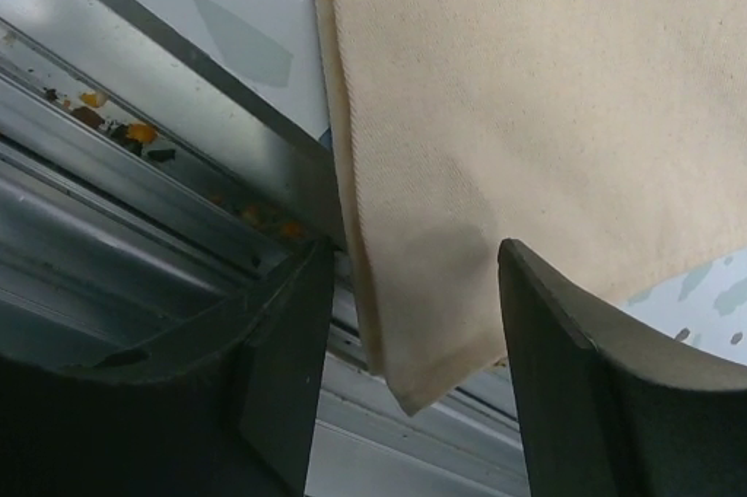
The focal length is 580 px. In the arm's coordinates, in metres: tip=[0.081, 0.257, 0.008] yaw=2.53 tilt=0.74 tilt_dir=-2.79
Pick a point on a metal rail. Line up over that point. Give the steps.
Metal rail: at (118, 193)
Spot straight below the gripper: (414, 254)
Offset right in the picture ≈ -0.066 m
Offset up in the picture ≈ 0.025 m
Picture right, in the arm's axes = (cos(yaw), sin(yaw)) = (cos(2.53), sin(2.53)) = (-0.819, 0.574)
Picture up, in the arm's axes = (-sin(yaw), cos(yaw)) = (-0.574, -0.819)
Move = offset right × picture right + offset up × picture up = -0.066 × (-0.819, 0.574) + 0.025 × (-0.574, -0.819) = (0.040, -0.058) m
Goal = tip + move = (0.081, 0.257) + (0.040, -0.058) = (0.121, 0.199) m
Length of the move = √(0.040² + (-0.058)²) = 0.070 m
Lined up already (within 0.02 m)? 0.070 ≥ 0.02, so no
